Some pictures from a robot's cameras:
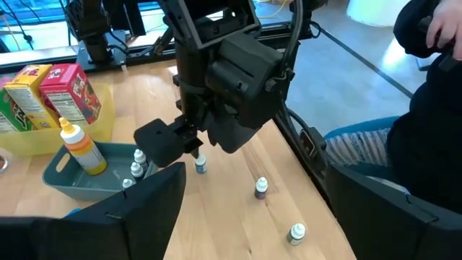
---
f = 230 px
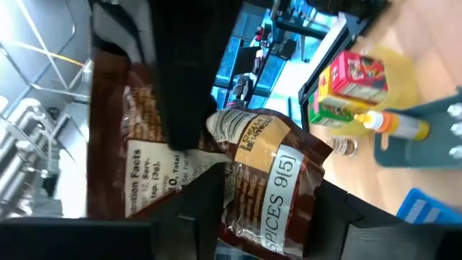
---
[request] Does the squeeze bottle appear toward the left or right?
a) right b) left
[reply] a) right
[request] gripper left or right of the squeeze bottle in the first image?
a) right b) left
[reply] a) right
